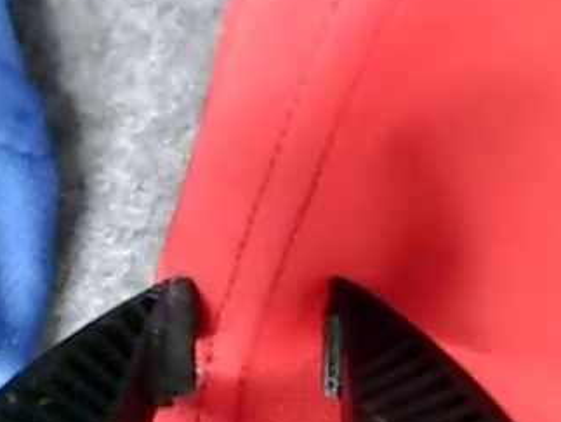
measured depth of the point at column 82, row 358: 10.4cm
distance from camera to the point at column 436, row 421: 9.6cm
lens-to-point at column 398, row 355 distance: 10.6cm
the point at column 381, row 382 depth (from camera): 10.1cm
3D dist the point at column 82, row 358 to the point at column 398, row 355: 4.2cm
range the point at column 436, row 421 to the point at column 381, row 382: 0.8cm
